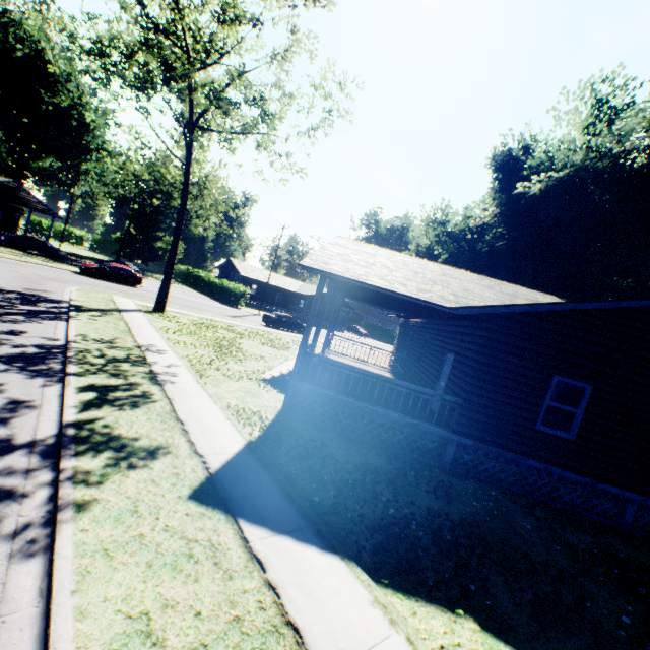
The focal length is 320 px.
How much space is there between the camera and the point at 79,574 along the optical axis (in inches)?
134

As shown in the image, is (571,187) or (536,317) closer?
(536,317)

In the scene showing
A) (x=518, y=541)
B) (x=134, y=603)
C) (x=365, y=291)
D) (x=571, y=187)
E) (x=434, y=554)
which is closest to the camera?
(x=134, y=603)

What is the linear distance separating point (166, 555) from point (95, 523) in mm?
999

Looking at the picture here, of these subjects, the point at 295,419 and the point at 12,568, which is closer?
the point at 12,568

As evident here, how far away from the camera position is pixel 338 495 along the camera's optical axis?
6488 mm

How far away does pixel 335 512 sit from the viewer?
5855mm

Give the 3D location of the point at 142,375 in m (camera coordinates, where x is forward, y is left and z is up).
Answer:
(9.38, 5.26, -1.45)

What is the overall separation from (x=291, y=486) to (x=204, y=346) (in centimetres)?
1074

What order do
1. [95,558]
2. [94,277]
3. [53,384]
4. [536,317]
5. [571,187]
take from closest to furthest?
[95,558] → [53,384] → [536,317] → [571,187] → [94,277]

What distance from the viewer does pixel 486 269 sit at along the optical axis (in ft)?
75.5

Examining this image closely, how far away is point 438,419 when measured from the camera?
35.6 feet

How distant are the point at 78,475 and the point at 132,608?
7.81ft

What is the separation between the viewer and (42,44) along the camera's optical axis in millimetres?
46031

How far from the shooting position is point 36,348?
30.4 ft

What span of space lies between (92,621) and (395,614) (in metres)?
3.32

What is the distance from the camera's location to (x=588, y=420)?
29.4 feet

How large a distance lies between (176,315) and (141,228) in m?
49.4

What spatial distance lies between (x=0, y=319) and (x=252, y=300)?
4326 centimetres

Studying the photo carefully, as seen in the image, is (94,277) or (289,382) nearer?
(289,382)

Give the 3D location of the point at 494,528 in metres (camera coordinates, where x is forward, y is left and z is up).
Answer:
(7.00, -3.64, -4.39)

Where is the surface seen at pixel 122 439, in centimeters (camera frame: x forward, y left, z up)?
(600, 374, -211)

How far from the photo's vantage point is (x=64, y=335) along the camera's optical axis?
36.6ft
